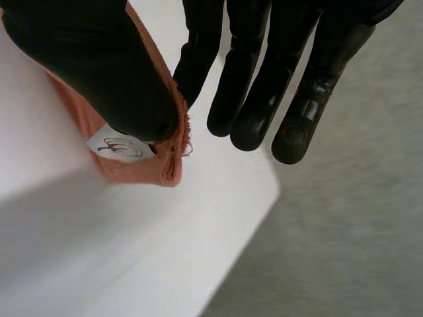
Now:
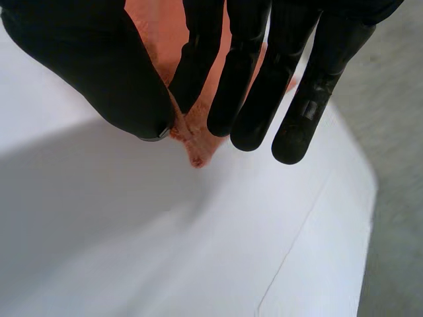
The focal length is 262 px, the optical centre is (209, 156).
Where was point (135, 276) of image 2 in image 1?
[87, 210]
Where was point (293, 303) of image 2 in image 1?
[182, 247]
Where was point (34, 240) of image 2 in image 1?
[38, 182]
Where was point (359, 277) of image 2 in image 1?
[240, 247]
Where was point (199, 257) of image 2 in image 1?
[124, 209]
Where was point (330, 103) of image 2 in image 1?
hidden
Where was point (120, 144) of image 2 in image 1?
[87, 142]
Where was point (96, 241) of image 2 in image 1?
[68, 189]
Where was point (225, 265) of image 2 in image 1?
[140, 216]
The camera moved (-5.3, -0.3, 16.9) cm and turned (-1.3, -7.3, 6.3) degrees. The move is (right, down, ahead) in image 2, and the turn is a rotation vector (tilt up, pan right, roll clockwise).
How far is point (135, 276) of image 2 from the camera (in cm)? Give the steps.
Match in image 1: (87, 210)
Lens distortion: small
With the camera's turn undone = (87, 210) rotated by (1.3, 7.3, -6.3) degrees = (132, 212)
Shift in y = 212 - 276 = -64 px
Pixels from centre = 212 - 156 = 56 px
Depth = (focal length · move down - pixels from centre · move ahead) / shift = (262 · (-0.3) - 56 · 16.9) / (-64) = (-78.6 - 946.4) / (-64) = -1025 / (-64) = 16.0 cm
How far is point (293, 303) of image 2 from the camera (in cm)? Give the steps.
Match in image 1: (182, 247)
Lens distortion: small
With the camera's turn undone = (182, 247) rotated by (1.3, 7.3, -6.3) degrees = (225, 241)
Shift in x = 225 - 293 = -68 px
Pixels from centre = 225 - 209 = 16 px
Depth = (focal length · move right - pixels from centre · move ahead) / shift = (262 · (-5.3) - 16 · 16.9) / (-68) = (-1388.6 - 270.4) / (-68) = -1659 / (-68) = 24.4 cm
